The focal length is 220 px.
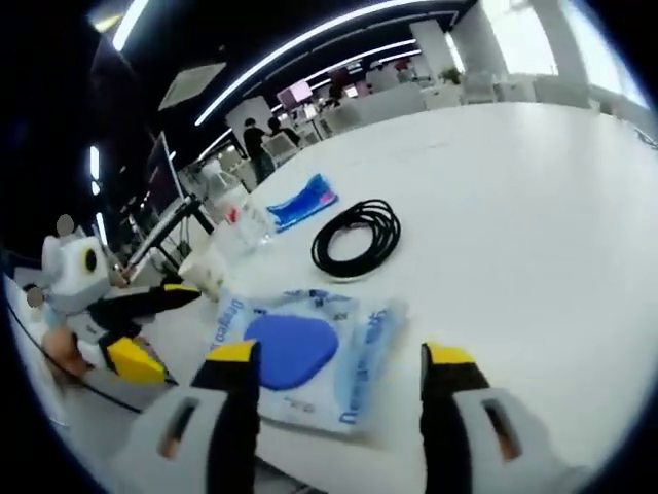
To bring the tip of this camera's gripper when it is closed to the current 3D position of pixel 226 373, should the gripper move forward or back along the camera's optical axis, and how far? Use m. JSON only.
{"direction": "back", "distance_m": 0.061}

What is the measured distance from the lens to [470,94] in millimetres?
1853

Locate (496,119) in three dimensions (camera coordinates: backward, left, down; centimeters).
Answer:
(-43.8, -48.6, -40.1)

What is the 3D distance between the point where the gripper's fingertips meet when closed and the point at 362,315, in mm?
47

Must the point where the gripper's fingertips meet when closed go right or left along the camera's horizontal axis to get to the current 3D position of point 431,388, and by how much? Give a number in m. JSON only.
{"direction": "right", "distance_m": 0.022}

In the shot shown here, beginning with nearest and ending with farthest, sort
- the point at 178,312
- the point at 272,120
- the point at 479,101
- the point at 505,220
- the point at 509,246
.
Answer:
the point at 509,246 < the point at 505,220 < the point at 178,312 < the point at 479,101 < the point at 272,120

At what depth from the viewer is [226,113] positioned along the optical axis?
409.9 centimetres

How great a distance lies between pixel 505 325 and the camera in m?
0.115

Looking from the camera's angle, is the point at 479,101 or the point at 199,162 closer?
the point at 479,101

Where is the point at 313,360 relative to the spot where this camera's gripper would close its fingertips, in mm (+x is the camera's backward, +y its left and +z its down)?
(-23, 31, 30)

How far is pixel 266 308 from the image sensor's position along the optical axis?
9.12 inches

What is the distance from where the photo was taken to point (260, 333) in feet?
0.646

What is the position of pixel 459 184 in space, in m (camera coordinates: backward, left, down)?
(-0.268, -0.175, -0.095)

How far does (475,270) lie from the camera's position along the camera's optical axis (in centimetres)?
16.3

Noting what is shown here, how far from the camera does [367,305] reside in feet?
0.610

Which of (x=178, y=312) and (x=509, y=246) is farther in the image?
(x=178, y=312)

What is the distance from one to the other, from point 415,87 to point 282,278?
54.24 inches

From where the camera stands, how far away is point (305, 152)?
3.294 feet

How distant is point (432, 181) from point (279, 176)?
669 millimetres

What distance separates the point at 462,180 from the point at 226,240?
20.99 inches

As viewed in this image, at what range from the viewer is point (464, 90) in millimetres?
1855

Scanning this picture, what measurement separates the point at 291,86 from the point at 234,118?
2.450 m

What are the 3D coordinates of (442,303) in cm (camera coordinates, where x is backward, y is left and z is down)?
(-15.6, -8.4, 4.3)

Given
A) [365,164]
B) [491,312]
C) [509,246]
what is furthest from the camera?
[365,164]

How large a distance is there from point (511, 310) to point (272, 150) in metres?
2.988

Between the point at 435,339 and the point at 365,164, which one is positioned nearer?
the point at 435,339

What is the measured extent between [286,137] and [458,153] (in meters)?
2.623
